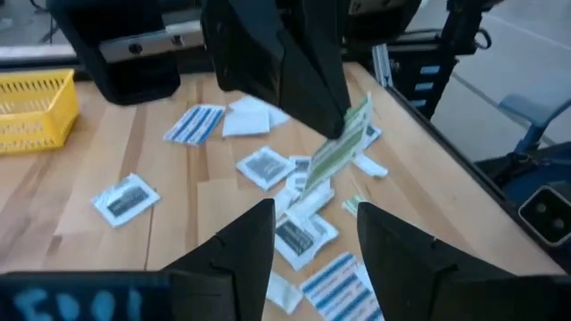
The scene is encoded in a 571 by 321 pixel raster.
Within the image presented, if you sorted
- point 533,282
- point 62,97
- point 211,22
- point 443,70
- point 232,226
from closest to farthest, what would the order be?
point 533,282
point 232,226
point 211,22
point 62,97
point 443,70

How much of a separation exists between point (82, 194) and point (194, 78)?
0.278m

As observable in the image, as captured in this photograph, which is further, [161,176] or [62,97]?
[62,97]

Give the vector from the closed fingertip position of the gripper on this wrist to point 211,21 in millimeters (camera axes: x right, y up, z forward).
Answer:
(-44, 81, 17)

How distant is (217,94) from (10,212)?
0.290 metres

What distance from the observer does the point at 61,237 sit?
0.264 metres

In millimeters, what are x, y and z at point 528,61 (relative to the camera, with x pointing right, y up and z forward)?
(2083, 882, 2476)

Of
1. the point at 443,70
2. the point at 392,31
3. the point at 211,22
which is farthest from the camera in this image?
the point at 443,70

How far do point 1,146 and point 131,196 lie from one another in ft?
0.592

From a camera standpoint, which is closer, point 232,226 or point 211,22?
point 232,226

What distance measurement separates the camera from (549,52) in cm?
261.2

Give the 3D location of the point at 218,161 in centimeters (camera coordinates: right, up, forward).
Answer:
(-8.4, 0.1, 34.8)

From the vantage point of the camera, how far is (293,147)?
372mm

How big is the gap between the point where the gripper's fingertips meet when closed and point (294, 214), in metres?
0.185

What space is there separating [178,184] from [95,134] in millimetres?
159

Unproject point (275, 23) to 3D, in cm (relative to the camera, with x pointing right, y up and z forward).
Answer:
(-0.6, 6.0, 12.4)

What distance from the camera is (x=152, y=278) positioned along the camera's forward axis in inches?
1.39

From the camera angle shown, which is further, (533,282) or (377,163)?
(377,163)

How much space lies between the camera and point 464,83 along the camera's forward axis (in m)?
2.213

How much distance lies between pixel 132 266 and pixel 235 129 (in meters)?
0.208

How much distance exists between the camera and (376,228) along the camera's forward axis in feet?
0.287

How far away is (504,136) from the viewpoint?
1.711 metres

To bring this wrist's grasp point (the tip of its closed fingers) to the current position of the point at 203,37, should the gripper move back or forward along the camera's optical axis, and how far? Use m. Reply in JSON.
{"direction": "forward", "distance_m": 0.029}

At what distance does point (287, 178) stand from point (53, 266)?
0.228 metres

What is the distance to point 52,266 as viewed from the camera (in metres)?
0.243

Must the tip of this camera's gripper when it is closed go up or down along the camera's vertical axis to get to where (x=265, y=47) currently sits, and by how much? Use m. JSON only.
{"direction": "up", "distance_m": 0.067}

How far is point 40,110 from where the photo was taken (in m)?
0.405
